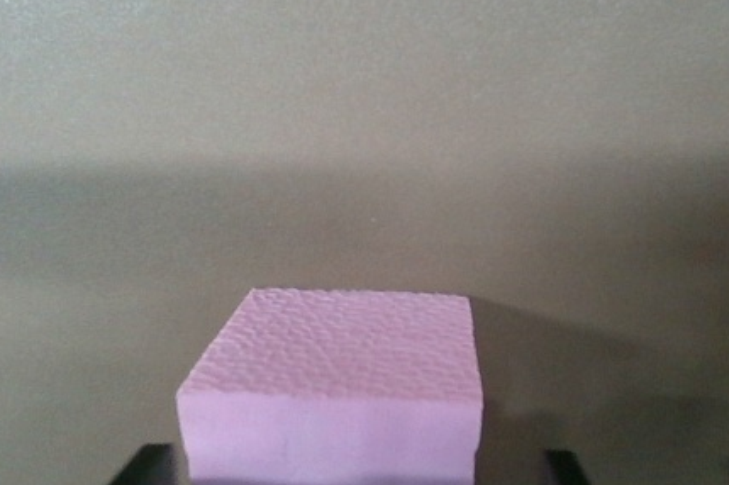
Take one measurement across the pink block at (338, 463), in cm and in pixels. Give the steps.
Actual span ≈ 5.5 cm
Endpoints: (189, 463), (472, 463)
Apparent span = 472 - 189 = 283 px
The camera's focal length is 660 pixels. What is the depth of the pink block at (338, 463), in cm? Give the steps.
Depth = focal length * actual span / apparent span = 660 * 5.5 / 283 = 12.8 cm
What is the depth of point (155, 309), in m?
0.178
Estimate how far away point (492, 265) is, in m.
0.171
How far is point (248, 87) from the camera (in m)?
0.161
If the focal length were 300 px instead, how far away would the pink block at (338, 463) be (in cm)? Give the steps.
Depth = focal length * actual span / apparent span = 300 * 5.5 / 283 = 5.8 cm
